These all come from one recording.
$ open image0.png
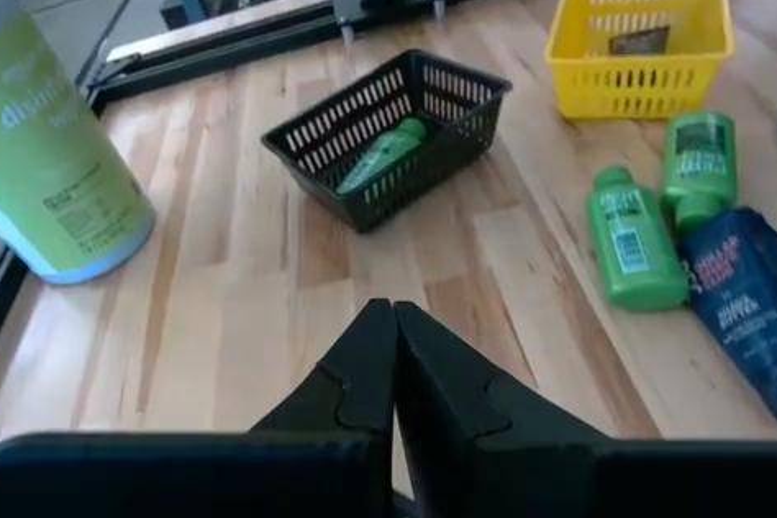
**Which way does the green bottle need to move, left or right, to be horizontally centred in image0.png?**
Left.

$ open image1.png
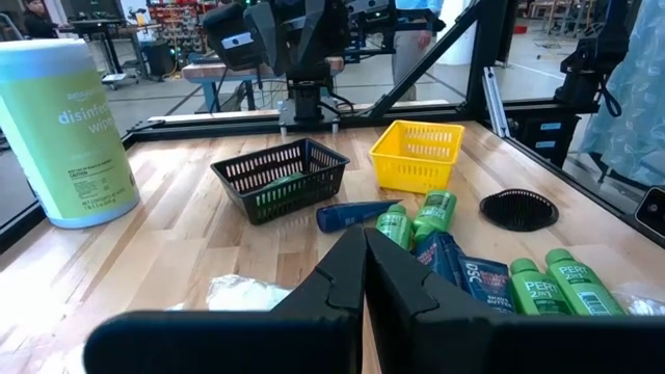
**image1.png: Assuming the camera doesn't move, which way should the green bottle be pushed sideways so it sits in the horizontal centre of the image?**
Left.

